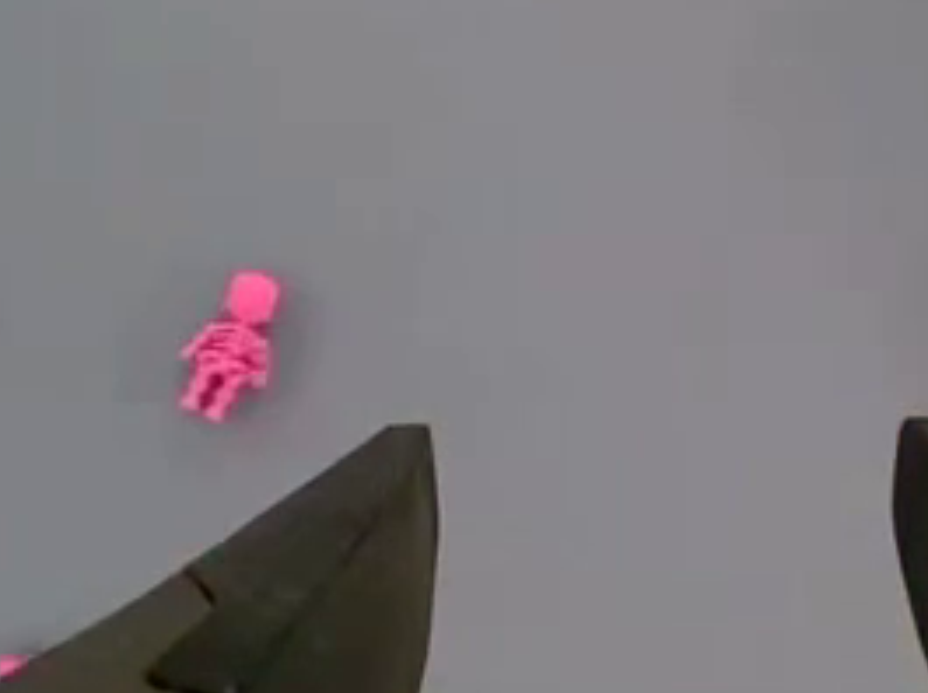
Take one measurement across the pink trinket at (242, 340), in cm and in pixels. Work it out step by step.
Physical size ≈ 3.4 cm
Opposite edges: (193, 411), (279, 287)
Size in the image = √((279 − 193)² + (411 − 287)²) = 151 px
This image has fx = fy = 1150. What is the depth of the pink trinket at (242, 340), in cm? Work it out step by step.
Distance from the camera = focal length × physical size ÷ size in the image = 1150 × 3.4 ÷ 151 = 25.9 cm
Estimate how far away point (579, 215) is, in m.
0.276
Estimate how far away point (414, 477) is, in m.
0.094
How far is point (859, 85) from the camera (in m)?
0.287
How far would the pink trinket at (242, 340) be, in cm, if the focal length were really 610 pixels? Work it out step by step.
Distance from the camera = focal length × physical size ÷ size in the image = 610 × 3.4 ÷ 151 = 13.7 cm
